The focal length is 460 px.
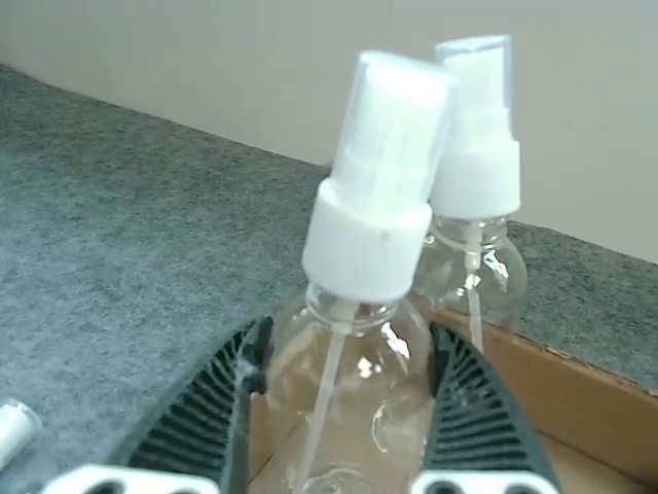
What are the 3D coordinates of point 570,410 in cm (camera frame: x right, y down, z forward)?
(8.6, 6.1, 17.4)

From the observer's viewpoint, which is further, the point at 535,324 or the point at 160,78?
the point at 160,78

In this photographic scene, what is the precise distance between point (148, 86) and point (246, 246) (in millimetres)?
239

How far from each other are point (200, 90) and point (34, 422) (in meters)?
0.300

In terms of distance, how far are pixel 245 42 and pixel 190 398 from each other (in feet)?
1.058

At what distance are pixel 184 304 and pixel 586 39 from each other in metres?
0.255

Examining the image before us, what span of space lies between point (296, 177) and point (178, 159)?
0.093m

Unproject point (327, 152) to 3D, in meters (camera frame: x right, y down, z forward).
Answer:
(-0.010, -0.075, 0.368)

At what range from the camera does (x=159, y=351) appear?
0.213 metres

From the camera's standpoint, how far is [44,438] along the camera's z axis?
17.8 cm

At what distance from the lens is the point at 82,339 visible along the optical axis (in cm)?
21.7

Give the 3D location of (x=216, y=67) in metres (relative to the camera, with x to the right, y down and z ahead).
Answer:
(-0.101, -0.146, 0.378)

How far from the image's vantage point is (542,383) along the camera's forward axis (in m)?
0.176

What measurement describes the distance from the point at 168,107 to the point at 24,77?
17.0cm

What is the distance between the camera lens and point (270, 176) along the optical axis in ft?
1.126

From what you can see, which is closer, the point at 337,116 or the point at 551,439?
the point at 551,439

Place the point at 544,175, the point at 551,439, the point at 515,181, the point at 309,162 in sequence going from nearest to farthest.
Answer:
the point at 515,181 < the point at 551,439 < the point at 544,175 < the point at 309,162

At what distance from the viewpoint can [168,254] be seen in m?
0.267

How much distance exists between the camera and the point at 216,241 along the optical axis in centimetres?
28.0

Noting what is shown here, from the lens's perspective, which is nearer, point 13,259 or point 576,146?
point 13,259

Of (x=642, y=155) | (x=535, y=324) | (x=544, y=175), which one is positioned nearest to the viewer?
(x=535, y=324)

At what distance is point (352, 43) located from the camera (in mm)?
313

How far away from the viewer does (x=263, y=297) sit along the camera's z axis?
245 mm
